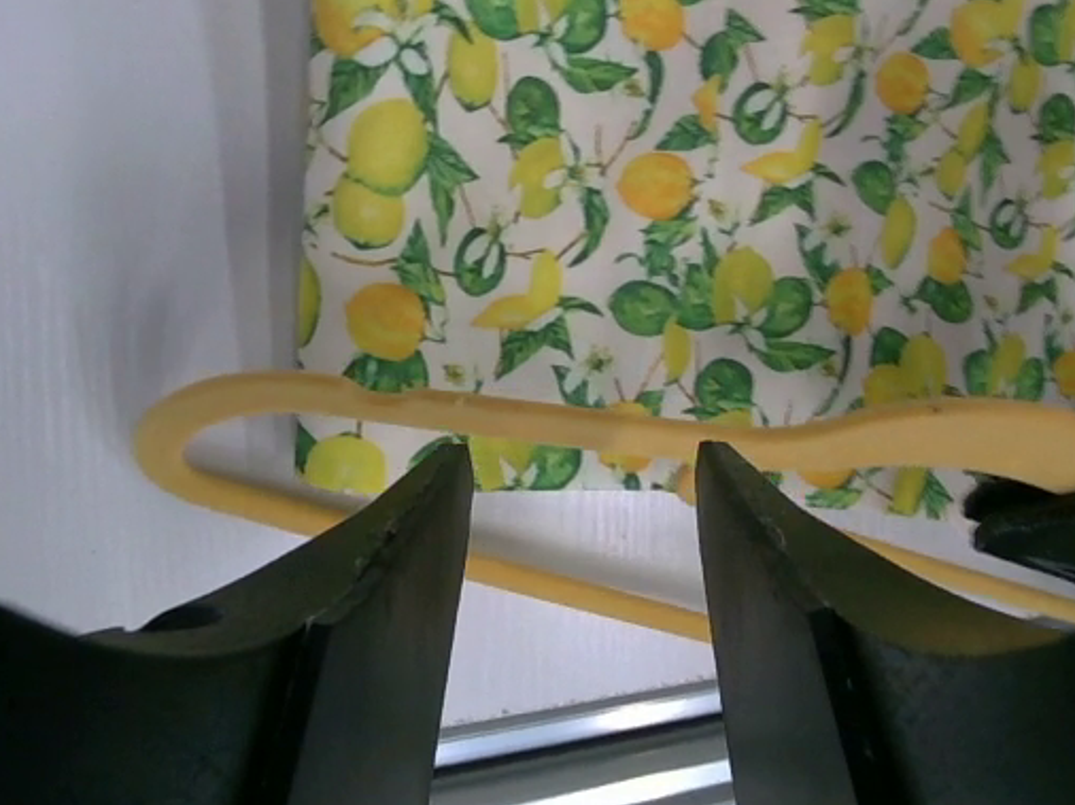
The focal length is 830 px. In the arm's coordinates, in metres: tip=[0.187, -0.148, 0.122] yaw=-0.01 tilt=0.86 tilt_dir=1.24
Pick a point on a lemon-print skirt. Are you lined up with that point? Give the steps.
Lemon-print skirt: pixel (738, 134)
Going straight down, the gripper lands at: (487, 407)
Gap right in the image ≈ 0.083 m
Gap up in the image ≈ 0.077 m
Image right, in the arm's axes = (cos(yaw), sin(yaw)) = (cos(-0.01), sin(-0.01)) = (1.000, -0.010)
Image up, in the arm's axes = (-sin(yaw), cos(yaw)) = (0.010, 1.000)
Move = gap right × image right + gap up × image up = 0.083 × (1.000, -0.010) + 0.077 × (0.010, 1.000) = (0.084, 0.076) m
New position = tip + move = (0.187, -0.148) + (0.084, 0.076) = (0.271, -0.072) m
Distance to move = √(0.084² + 0.076²) = 0.113 m
Lined up (within 0.02 m)? 0.113 ≥ 0.02, so no
